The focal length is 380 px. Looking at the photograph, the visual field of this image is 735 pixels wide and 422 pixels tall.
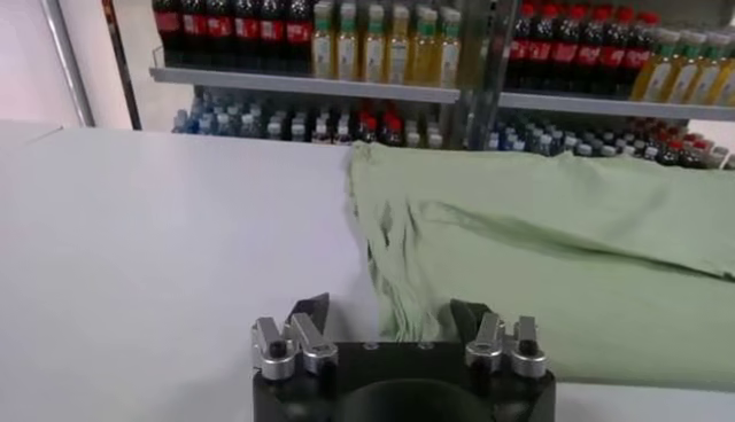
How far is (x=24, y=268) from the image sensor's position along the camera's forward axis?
0.238 meters

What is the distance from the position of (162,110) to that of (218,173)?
1.522 metres

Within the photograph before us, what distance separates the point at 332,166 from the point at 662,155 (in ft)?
4.164

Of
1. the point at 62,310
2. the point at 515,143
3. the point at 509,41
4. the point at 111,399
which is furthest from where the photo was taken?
the point at 515,143

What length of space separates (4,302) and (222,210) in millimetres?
142

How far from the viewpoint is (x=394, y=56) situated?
1.062 m

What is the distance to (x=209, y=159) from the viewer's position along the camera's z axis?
391mm

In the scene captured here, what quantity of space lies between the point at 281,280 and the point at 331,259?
38mm

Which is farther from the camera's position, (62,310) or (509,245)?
(509,245)

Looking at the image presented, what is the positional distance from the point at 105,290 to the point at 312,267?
12.6cm

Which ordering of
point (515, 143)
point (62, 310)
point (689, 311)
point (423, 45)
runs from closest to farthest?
1. point (62, 310)
2. point (689, 311)
3. point (423, 45)
4. point (515, 143)

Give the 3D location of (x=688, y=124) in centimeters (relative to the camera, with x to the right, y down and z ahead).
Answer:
(134.4, -38.8, 157.2)

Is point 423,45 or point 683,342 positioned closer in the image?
point 683,342

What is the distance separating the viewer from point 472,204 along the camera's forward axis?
345 mm

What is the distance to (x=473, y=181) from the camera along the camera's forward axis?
0.386 meters

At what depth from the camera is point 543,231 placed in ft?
0.997

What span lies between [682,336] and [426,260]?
6.30 inches

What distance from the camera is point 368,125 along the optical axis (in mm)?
1165

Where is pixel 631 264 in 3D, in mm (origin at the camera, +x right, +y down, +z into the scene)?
(202, 36, 288)

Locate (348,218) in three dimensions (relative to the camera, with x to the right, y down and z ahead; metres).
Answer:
(-0.016, 0.001, 0.316)

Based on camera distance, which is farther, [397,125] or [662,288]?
[397,125]

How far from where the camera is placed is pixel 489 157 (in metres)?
0.442

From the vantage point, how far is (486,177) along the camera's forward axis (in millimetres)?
399
